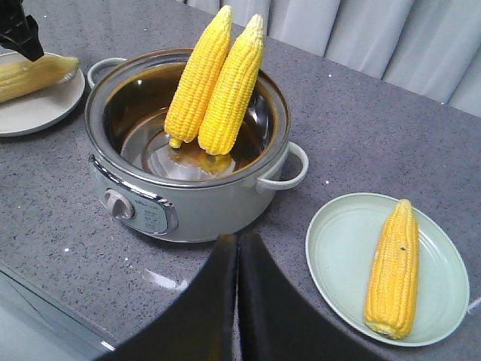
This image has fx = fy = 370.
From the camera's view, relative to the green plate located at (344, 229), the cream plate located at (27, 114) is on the left.
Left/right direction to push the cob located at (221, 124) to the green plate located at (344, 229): right.
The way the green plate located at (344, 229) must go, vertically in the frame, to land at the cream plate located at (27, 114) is up.
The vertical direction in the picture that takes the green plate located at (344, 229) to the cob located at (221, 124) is up.
